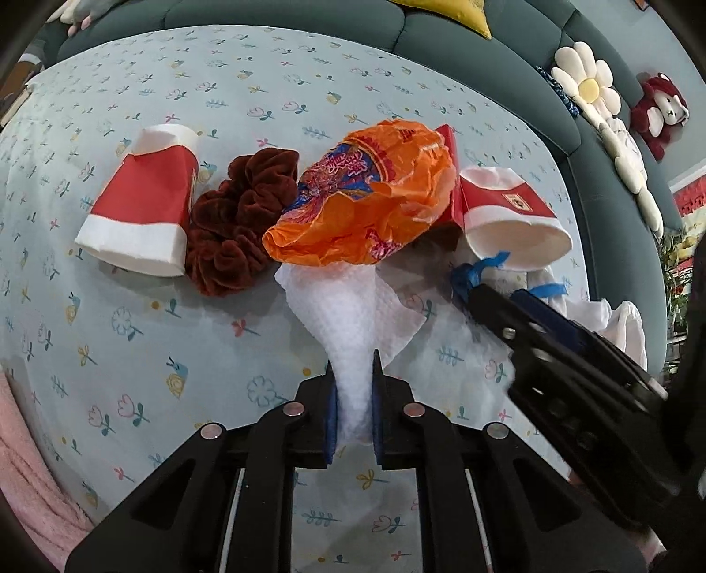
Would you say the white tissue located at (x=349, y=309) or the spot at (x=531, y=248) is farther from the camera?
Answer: spot at (x=531, y=248)
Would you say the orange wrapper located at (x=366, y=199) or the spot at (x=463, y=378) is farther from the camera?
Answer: spot at (x=463, y=378)
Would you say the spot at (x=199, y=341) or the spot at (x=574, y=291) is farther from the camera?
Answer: spot at (x=574, y=291)
